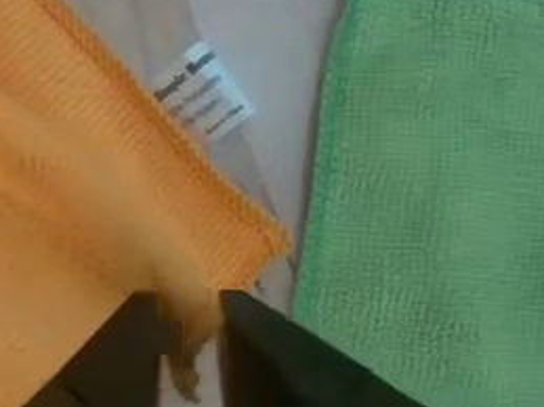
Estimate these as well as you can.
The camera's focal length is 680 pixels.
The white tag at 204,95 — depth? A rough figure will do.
17 cm
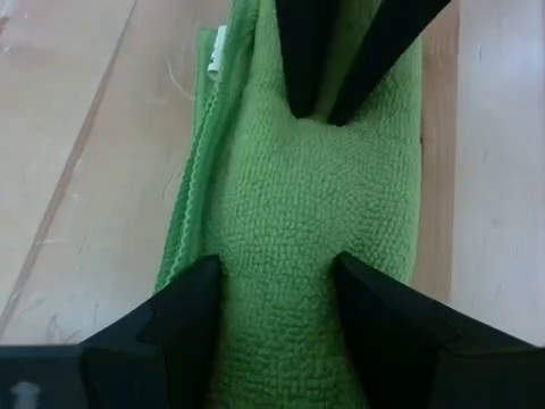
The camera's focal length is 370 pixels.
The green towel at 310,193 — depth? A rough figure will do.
10 cm
